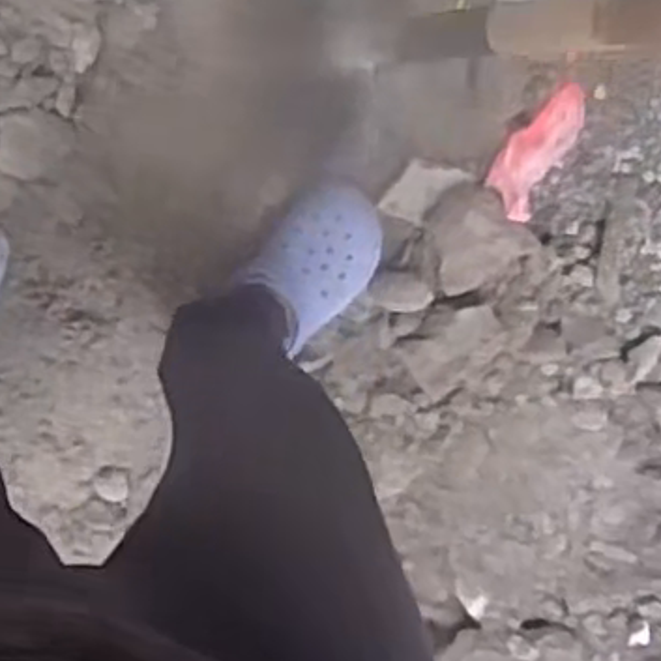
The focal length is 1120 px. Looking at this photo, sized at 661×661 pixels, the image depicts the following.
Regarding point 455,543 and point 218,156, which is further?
point 455,543

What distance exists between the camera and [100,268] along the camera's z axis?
1.254m

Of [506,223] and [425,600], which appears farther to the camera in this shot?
[425,600]

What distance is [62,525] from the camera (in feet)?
4.478

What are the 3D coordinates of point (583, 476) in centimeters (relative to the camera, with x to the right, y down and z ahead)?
(30.5, 17.3, 146.3)

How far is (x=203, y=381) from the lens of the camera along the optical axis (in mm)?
1008

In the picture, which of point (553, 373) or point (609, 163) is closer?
point (609, 163)

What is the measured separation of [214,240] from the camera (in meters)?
1.290

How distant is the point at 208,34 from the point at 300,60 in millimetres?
109

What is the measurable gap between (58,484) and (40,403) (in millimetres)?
105

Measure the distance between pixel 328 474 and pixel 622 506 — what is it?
74.5 centimetres

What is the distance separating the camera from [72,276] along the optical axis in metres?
1.262

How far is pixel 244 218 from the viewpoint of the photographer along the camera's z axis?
128.7 cm

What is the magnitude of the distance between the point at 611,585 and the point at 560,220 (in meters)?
0.469

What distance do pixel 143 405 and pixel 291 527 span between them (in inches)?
23.67

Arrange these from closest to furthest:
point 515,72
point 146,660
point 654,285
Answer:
point 146,660
point 515,72
point 654,285

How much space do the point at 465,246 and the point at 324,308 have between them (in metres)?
0.178

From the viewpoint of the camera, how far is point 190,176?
123.9cm

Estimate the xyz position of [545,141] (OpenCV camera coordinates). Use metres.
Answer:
(0.234, -0.209, 1.245)

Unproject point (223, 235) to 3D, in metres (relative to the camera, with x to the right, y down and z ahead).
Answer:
(-0.124, -0.110, 1.290)

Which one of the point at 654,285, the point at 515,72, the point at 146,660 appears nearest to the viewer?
the point at 146,660

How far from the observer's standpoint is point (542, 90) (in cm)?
121.8

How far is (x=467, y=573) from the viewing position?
144.2 cm
